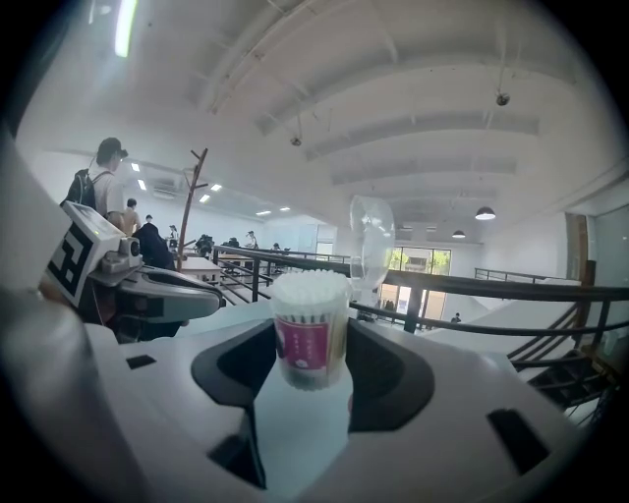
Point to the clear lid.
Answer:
[371,239]

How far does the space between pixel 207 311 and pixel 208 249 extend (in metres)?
4.817

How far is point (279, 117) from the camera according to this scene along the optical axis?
2315 mm

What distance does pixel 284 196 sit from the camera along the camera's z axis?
368.1 centimetres

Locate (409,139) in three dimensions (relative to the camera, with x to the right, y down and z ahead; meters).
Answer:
(2.069, -2.360, 2.468)

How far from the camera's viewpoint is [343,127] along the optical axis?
8.541ft

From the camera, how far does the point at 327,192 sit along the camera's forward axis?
4.710 metres

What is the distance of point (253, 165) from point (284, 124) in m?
1.085

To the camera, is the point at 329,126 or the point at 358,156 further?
the point at 358,156

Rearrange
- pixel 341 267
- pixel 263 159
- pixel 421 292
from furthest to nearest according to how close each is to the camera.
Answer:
pixel 263 159
pixel 341 267
pixel 421 292

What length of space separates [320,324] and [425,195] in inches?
212.41

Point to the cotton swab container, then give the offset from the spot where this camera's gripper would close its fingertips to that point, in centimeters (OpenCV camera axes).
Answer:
[311, 333], offset (0.5, -0.5, -3.0)

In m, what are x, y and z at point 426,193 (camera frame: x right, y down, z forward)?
(3.484, -1.697, 3.829)

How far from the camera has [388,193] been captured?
4.522 m

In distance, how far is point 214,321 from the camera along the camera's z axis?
513mm

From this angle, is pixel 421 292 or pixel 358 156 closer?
pixel 421 292

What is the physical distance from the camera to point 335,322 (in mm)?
81

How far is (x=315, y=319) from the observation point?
0.075 meters

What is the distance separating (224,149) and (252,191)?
1.036 meters
